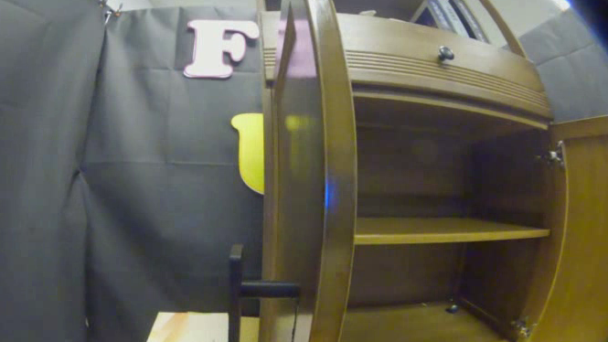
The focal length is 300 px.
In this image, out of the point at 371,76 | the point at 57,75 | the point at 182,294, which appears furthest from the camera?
the point at 182,294

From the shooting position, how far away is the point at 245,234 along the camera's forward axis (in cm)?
96.0

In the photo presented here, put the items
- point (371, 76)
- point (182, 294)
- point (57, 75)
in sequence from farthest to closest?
point (182, 294)
point (57, 75)
point (371, 76)

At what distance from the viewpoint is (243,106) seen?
104.5 centimetres

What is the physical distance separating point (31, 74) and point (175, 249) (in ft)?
2.70

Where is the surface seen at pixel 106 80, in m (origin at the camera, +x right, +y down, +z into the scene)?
(-0.707, -0.427, 0.882)

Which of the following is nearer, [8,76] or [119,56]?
[8,76]

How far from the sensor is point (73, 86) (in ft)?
2.40

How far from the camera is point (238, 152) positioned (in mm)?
999

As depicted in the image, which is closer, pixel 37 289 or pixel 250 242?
pixel 37 289

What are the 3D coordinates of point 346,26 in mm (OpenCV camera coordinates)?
(88, -268, 430)

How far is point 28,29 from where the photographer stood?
1.614ft

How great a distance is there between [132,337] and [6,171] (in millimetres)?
807

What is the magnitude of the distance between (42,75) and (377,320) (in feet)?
4.23

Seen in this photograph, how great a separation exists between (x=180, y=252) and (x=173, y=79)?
74.0 cm

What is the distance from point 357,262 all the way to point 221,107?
0.75m

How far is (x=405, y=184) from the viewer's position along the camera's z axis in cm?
77.5

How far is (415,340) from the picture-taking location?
1.879ft

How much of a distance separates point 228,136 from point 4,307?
93.2 cm

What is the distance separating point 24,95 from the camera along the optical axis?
0.51 meters

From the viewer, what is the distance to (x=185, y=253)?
2.946ft

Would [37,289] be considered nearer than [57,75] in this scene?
Yes

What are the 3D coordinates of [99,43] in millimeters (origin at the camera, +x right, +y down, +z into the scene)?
(-767, -647, 882)
